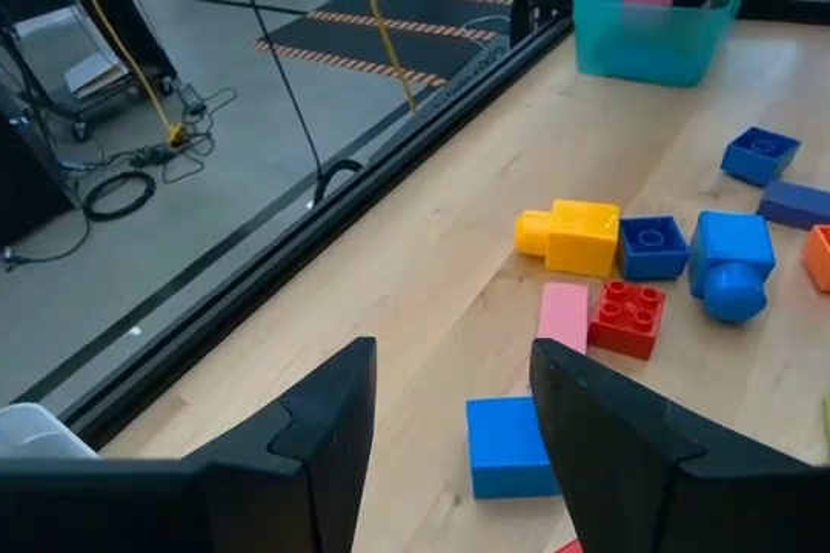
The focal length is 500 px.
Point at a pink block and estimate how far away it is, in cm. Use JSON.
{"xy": [561, 314], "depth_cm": 26.1}
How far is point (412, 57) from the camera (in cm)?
259.7
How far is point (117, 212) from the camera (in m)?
1.943
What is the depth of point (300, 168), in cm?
199.9
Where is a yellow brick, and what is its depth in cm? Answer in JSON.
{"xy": [572, 232], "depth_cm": 28.1}
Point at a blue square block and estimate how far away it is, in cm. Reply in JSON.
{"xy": [507, 446], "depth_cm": 19.9}
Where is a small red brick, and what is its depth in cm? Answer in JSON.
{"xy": [629, 314], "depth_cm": 25.3}
